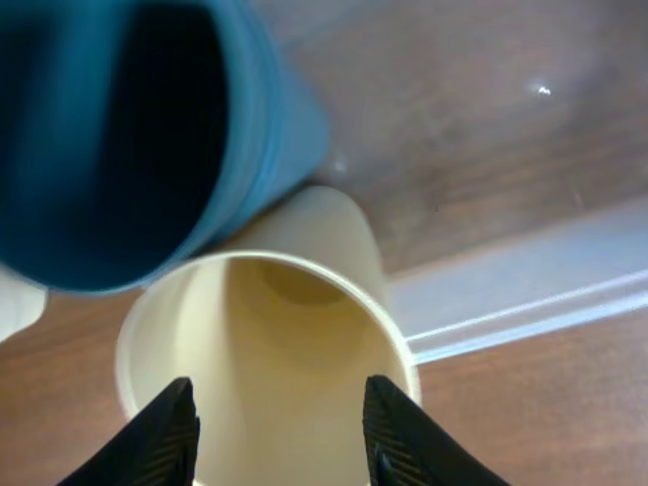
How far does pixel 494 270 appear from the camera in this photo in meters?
0.281

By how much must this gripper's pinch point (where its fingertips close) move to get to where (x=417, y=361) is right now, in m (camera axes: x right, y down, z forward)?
(0.072, 0.046, 0.206)

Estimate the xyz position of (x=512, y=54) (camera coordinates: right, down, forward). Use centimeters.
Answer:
(10.5, -10.6, 25.6)

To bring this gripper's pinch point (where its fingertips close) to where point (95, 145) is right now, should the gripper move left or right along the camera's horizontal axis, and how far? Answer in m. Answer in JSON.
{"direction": "left", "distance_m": 0.071}

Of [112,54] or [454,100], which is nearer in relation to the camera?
[112,54]

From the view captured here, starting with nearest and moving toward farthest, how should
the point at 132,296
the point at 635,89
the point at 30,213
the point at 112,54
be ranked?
the point at 30,213 → the point at 112,54 → the point at 635,89 → the point at 132,296

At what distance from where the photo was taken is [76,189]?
13.6 cm

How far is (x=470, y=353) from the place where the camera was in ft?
0.966

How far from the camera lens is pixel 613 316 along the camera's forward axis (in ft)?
0.903

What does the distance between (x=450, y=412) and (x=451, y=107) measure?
0.653 feet

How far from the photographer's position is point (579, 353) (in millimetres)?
283

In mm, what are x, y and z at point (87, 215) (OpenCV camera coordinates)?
(-75, -9, 132)

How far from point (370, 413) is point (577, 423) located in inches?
10.38

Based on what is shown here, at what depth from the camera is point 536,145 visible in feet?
0.864

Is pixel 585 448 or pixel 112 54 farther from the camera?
pixel 585 448

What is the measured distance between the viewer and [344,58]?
10.67 inches

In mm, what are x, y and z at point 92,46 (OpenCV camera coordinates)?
(-77, -65, 138)

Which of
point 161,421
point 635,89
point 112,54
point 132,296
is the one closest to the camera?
point 161,421

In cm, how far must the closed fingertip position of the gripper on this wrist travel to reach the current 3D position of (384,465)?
2.6

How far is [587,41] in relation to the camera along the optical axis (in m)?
0.249

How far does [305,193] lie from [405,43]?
0.349ft

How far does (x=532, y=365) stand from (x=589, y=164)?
0.416 ft

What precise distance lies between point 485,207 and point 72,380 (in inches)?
13.90

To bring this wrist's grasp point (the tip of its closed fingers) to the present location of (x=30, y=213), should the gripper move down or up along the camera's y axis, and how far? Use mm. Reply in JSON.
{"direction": "up", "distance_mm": 42}

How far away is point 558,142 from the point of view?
0.857 feet

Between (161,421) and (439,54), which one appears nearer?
(161,421)

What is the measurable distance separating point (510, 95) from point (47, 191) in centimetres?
24.3
